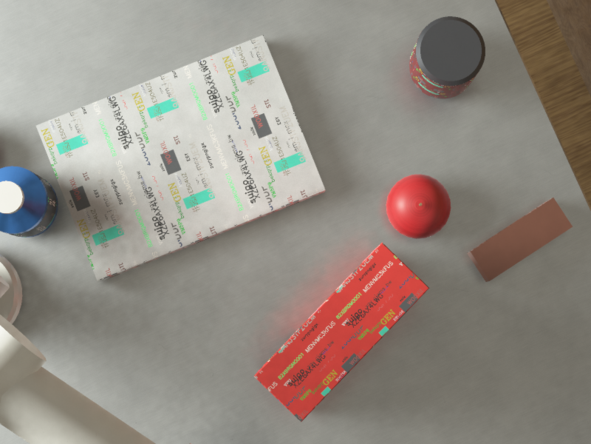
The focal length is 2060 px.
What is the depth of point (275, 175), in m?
2.032
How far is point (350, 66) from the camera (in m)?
2.067
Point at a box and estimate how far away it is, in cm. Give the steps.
Pixel: (341, 331)
Edges: (277, 398), (405, 265)
Size in the image = √((405 − 277)² + (398 − 265)²) = 185 px
Real size ≈ 16.5 cm
Distance from the camera = focal length × real size / size in the image = 2060 × 16.5 / 185 = 183.7 cm
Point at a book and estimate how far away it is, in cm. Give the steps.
Pixel: (180, 158)
Edges: (67, 204), (294, 113)
Size in the image = √((294 − 67)² + (204 − 113)²) = 245 px
Real size ≈ 24.1 cm
Distance from the camera = focal length × real size / size in the image = 2060 × 24.1 / 245 = 202.6 cm
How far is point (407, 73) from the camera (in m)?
2.066
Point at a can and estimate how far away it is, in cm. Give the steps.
Pixel: (447, 57)
Edges: (417, 40), (476, 75)
Size in the image = √((476 − 417)² + (75 − 40)²) = 69 px
Real size ≈ 6.5 cm
Distance from the camera = focal length × real size / size in the image = 2060 × 6.5 / 69 = 194.1 cm
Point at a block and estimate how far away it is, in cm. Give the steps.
Pixel: (519, 240)
Edges: (477, 267), (562, 211)
Size in the image = √((562 − 477)² + (267 − 211)²) = 102 px
Real size ≈ 10.0 cm
Distance from the camera = focal length × real size / size in the image = 2060 × 10.0 / 102 = 202.0 cm
